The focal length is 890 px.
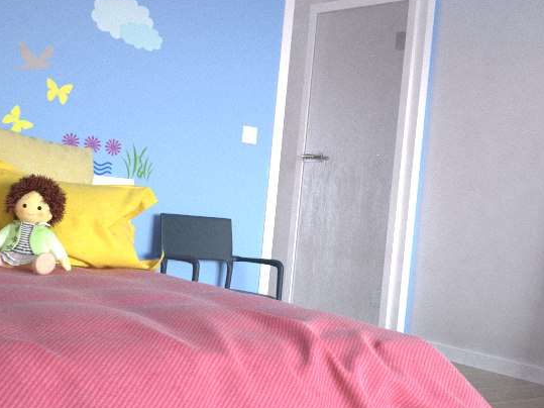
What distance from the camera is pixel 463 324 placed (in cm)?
475

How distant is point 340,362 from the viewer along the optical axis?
208 centimetres

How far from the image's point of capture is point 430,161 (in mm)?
5066

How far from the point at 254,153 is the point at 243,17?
652 mm

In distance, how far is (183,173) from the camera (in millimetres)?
4224

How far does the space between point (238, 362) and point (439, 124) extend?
11.0 feet

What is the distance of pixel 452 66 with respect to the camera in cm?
499

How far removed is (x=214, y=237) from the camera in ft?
14.0

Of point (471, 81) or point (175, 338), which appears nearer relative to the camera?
point (175, 338)

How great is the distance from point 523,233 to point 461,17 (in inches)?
51.4

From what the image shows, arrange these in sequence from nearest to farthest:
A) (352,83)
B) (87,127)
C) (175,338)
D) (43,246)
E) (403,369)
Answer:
1. (175,338)
2. (403,369)
3. (43,246)
4. (87,127)
5. (352,83)

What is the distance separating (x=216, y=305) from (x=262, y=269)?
7.15 feet

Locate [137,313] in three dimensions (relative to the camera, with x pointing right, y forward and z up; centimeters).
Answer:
(-32, 220, -27)

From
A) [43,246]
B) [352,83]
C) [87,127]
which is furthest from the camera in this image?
[352,83]

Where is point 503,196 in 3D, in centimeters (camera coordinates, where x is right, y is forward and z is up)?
(121, 461, 4)

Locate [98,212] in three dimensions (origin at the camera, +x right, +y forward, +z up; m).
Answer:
(-0.61, 3.21, -0.03)

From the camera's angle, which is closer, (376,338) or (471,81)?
(376,338)

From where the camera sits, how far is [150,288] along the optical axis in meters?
2.76

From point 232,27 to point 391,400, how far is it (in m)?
2.64

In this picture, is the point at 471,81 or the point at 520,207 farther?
the point at 471,81

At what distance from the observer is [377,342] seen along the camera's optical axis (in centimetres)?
221

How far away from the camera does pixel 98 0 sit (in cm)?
395

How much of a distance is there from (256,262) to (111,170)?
2.55 feet
